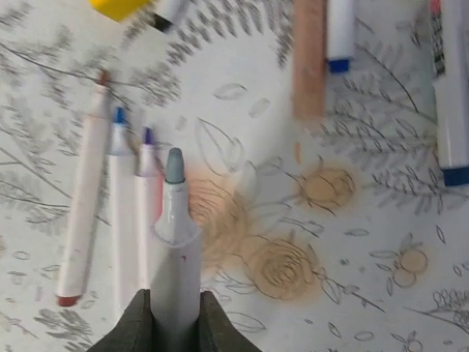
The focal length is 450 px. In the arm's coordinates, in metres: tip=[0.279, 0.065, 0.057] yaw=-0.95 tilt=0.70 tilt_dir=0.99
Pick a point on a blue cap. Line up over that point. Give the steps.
Blue cap: pixel (456, 176)
Where the gripper would land: (213, 257)
Offset right in the image ≈ 0.090 m
Offset up in the image ≈ 0.039 m
Image right, in the arm's axes = (cos(yaw), sin(yaw)) = (cos(-0.95), sin(-0.95)) = (0.582, -0.813)
Image up, in the arm's axes = (-sin(yaw), cos(yaw)) = (0.813, 0.582)
Move = offset right * image right + offset up * image up = 0.090 * (0.582, -0.813) + 0.039 * (0.813, 0.582) = (0.084, -0.050) m
New position = tip + move = (0.279, 0.065) + (0.084, -0.050) = (0.363, 0.015) m
Length of the move = sqrt(0.084^2 + (-0.050)^2) = 0.098 m
Lined up before the move (within 0.02 m)? 0.098 >= 0.02, so no
